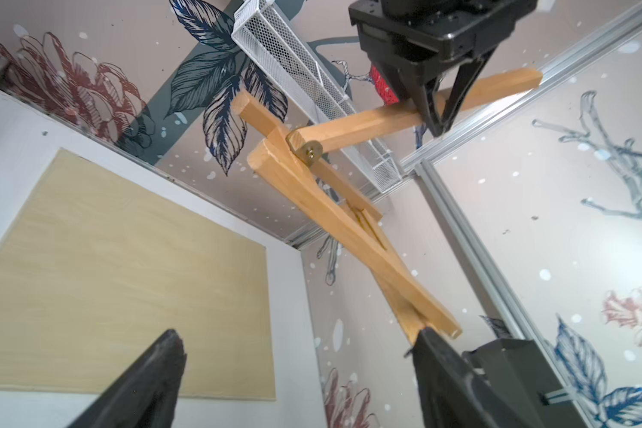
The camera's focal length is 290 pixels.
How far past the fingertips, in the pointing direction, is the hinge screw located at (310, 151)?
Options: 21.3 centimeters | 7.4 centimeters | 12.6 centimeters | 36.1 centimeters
12.6 centimeters
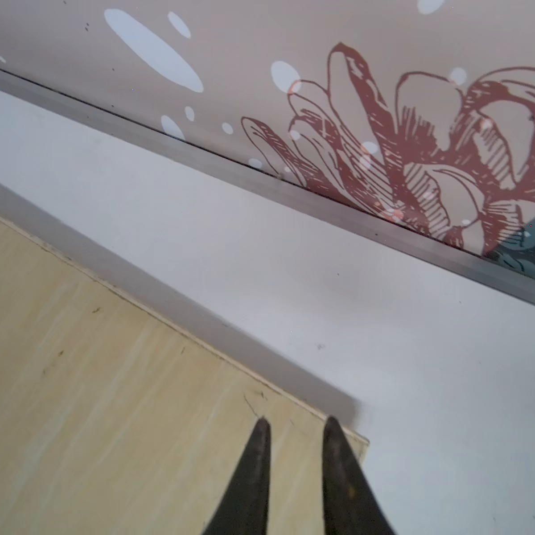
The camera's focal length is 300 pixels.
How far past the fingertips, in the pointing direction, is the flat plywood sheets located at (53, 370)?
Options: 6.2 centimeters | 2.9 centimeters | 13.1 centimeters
6.2 centimeters
